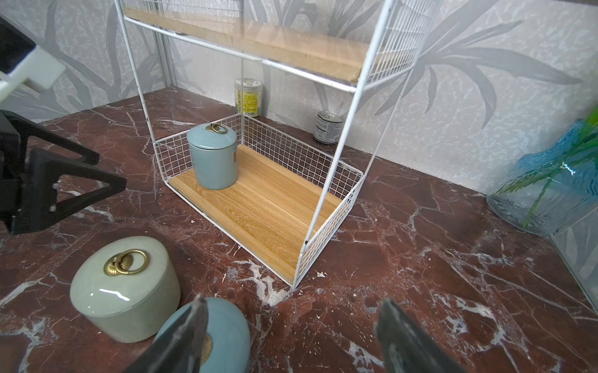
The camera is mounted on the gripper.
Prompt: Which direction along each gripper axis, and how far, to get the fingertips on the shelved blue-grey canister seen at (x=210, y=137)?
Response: left by 5.3 in, up by 0.2 in and forward by 10.9 in

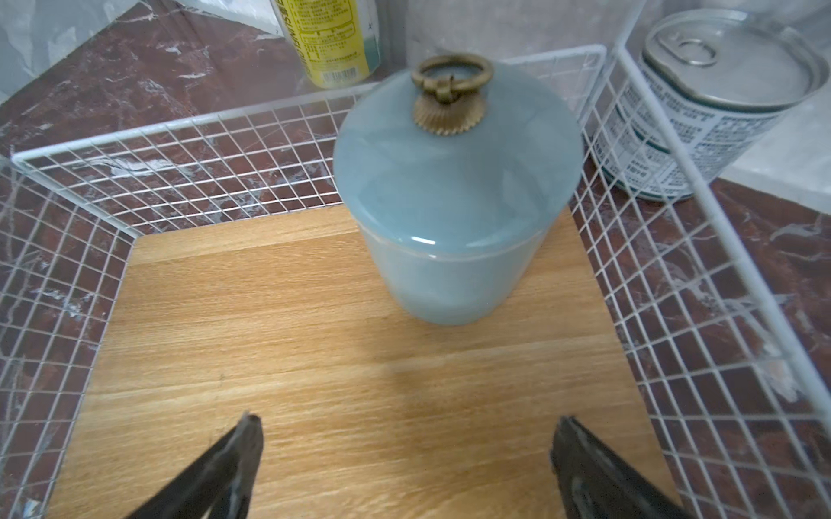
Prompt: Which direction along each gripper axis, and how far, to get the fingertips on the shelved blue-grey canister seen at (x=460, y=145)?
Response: right by 0.6 in, up by 3.1 in and forward by 1.3 in

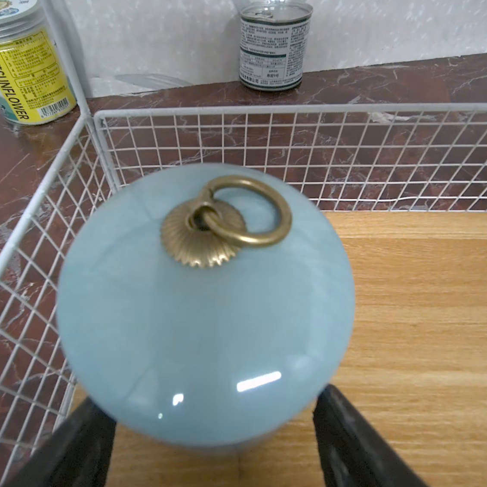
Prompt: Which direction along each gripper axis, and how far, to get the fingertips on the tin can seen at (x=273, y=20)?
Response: right by 2.2 in, up by 5.3 in and forward by 10.8 in

